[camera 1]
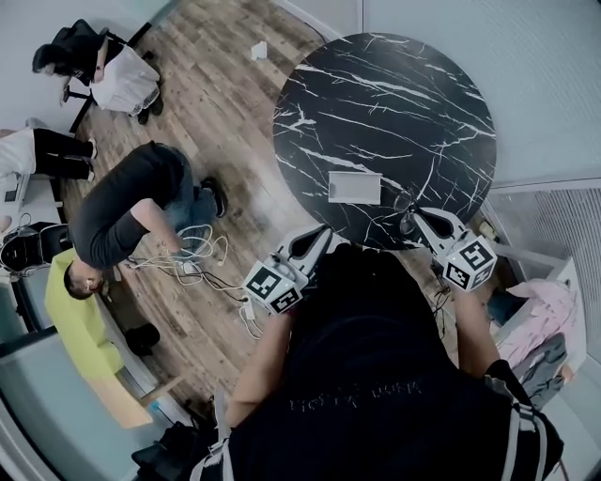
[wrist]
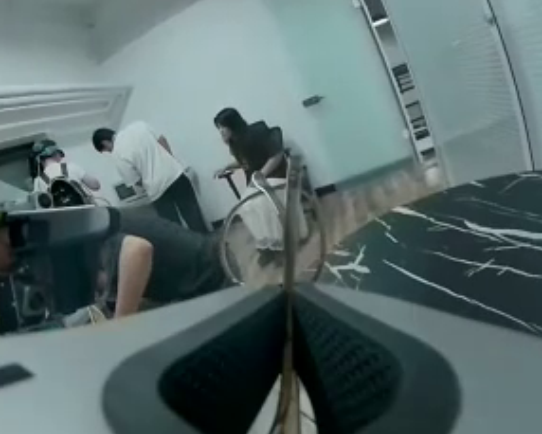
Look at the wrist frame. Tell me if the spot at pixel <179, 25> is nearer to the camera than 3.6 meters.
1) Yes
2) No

1) Yes

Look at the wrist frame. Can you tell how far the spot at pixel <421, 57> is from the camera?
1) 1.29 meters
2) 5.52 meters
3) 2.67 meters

1) 1.29 meters

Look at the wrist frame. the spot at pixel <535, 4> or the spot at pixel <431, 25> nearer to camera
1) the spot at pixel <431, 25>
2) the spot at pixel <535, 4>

2) the spot at pixel <535, 4>

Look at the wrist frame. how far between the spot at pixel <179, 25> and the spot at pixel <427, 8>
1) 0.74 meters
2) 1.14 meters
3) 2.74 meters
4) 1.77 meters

3) 2.74 meters

